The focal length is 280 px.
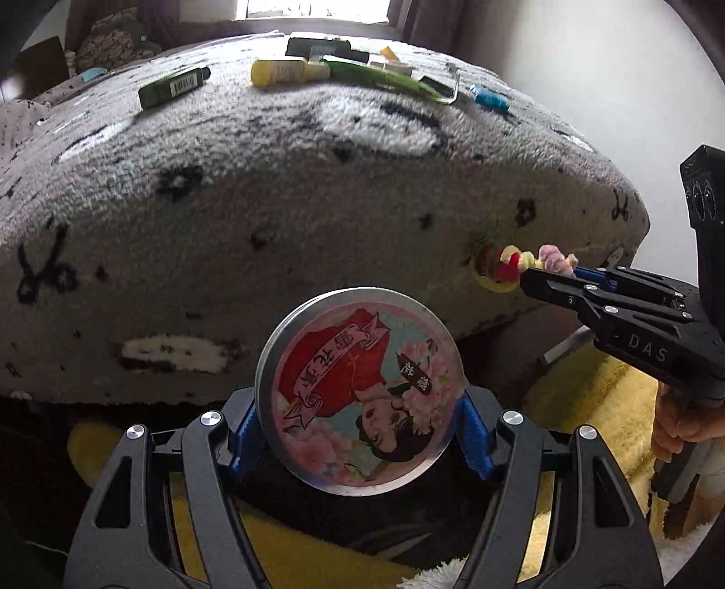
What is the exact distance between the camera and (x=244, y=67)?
0.27 meters

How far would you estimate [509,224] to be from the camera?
19.2 cm

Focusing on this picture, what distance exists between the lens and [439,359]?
0.09 m

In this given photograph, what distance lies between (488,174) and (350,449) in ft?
0.62

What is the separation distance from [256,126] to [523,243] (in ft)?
0.73

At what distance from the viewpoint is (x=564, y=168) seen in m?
0.20

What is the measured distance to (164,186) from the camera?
114 mm

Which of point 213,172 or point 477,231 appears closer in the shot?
point 213,172

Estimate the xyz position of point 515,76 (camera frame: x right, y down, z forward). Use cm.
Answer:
(90.3, -126.9, 109.1)

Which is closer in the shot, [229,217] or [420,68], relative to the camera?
[229,217]

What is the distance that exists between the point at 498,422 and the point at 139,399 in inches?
11.70

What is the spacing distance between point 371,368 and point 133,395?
0.26 m

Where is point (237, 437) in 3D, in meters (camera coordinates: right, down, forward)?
(-0.037, 0.043, 0.068)

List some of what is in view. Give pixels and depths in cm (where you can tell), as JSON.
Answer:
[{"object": "yellow fluffy rug", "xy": [584, 394]}, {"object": "round metal tin", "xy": [360, 389], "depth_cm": 7.7}]

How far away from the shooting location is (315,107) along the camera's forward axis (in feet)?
0.52

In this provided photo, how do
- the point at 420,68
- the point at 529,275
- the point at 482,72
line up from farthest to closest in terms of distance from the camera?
1. the point at 482,72
2. the point at 420,68
3. the point at 529,275

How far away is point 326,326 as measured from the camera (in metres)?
0.08

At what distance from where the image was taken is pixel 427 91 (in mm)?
201
